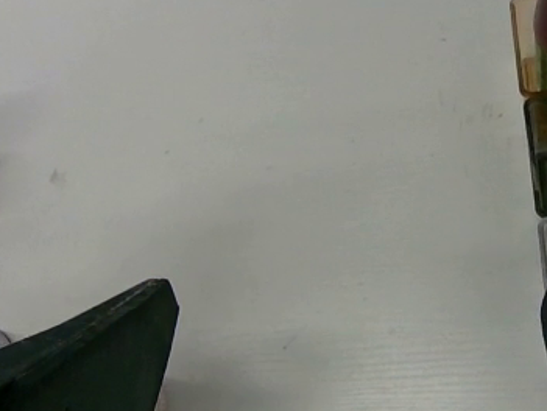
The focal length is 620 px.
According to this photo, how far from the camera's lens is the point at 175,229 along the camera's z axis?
0.493 metres

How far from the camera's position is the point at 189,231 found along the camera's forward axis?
0.487 m

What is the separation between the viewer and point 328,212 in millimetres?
449

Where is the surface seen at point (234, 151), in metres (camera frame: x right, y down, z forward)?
(-0.030, -0.043, 0.502)

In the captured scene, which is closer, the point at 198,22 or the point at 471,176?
the point at 471,176

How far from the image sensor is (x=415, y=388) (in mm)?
376

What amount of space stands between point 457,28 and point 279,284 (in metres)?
0.243

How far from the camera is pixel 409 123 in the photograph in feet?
1.487

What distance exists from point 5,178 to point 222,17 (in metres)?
0.243

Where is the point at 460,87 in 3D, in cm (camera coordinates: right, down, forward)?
(14.1, -8.9, 44.9)

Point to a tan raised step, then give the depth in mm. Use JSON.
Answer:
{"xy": [525, 39], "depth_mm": 368}

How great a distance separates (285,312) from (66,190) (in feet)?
0.780

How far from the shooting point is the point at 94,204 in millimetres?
533

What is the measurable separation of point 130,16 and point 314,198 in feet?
0.953

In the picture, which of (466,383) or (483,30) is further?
(483,30)

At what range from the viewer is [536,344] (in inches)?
14.10

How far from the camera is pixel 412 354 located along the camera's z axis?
1.264 feet

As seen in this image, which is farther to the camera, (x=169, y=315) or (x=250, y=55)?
(x=250, y=55)
